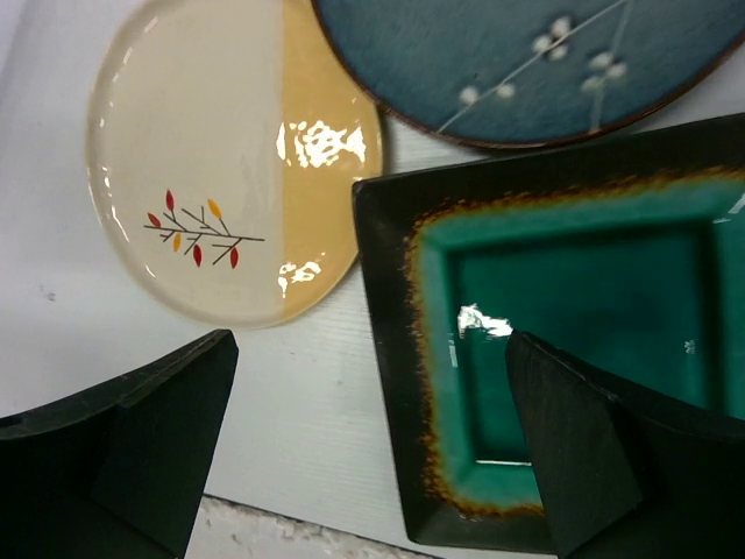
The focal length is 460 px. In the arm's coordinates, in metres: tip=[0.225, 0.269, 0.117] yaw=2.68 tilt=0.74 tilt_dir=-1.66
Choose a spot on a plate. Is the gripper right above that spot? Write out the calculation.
Plate: pixel (234, 134)
Going straight down, the gripper lands at: (432, 285)
Gap right in the image ≈ -0.126 m
Gap up in the image ≈ 0.086 m
Image right, in the arm's axes = (cos(yaw), sin(yaw)) = (cos(2.68), sin(2.68)) = (-0.895, 0.445)
Image up, in the arm's axes = (-sin(yaw), cos(yaw)) = (-0.445, -0.895)
Move = gap right · image right + gap up · image up = -0.126 · (-0.895, 0.445) + 0.086 · (-0.445, -0.895) = (0.075, -0.133) m
Goal = tip + move = (0.225, 0.269) + (0.075, -0.133) = (0.300, 0.136) m
Length of the move = √(0.075² + (-0.133)²) = 0.153 m
Lined up (within 0.02 m)? 0.153 ≥ 0.02, so no
